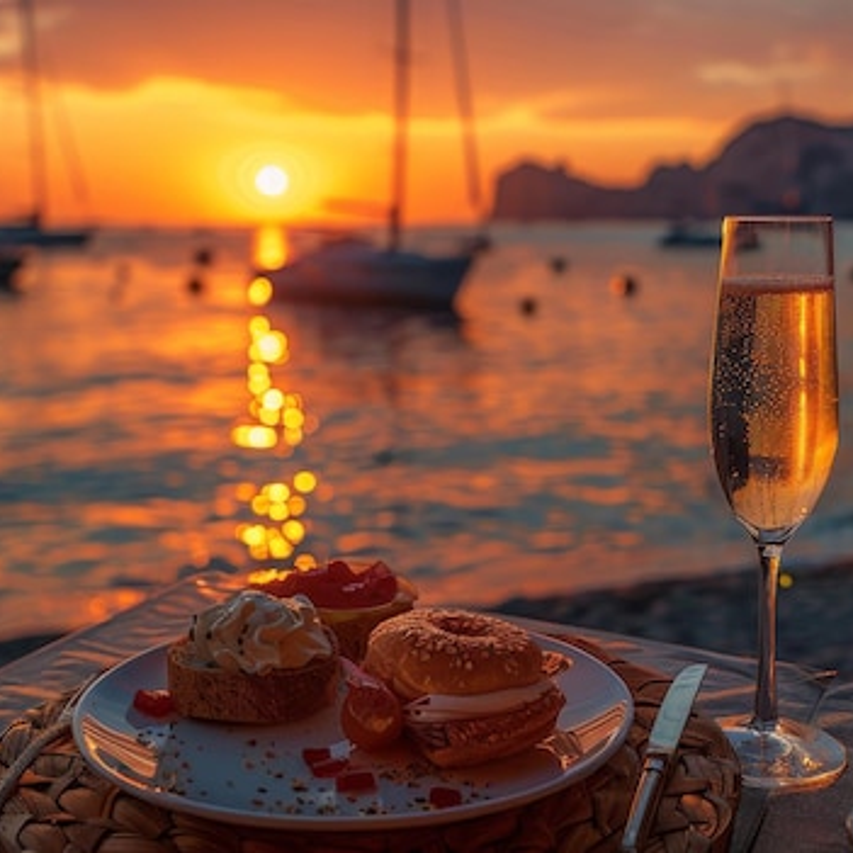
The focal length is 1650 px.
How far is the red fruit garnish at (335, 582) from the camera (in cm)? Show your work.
Edge pixels: (254, 584), (399, 584)
Physical span ≈ 6.1 cm
Apparent span = 399 − 254 = 145 px
Distance from the camera = focal length × physical span / apparent span = 1650 × 6.1 / 145 = 69.4 cm
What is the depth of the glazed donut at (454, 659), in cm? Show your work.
Edge pixels: (364, 665), (542, 650)
Physical span ≈ 6.3 cm
Apparent span = √((542 − 364)² + (665 − 650)²) = 179 px
Distance from the camera = focal length × physical span / apparent span = 1650 × 6.3 / 179 = 58.1 cm
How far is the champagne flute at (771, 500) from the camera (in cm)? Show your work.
Edge pixels: (771, 215), (778, 789)
Physical span ≈ 23.7 cm
Apparent span = √((778 − 771)² + (789 − 215)²) = 574 px
Distance from the camera = focal length × physical span / apparent span = 1650 × 23.7 / 574 = 68.1 cm
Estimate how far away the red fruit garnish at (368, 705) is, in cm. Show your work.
Edge pixels: (361, 667), (361, 749)
Physical span ≈ 2.8 cm
Apparent span = 749 − 667 = 82 px
Distance from the camera = focal length × physical span / apparent span = 1650 × 2.8 / 82 = 56.3 cm
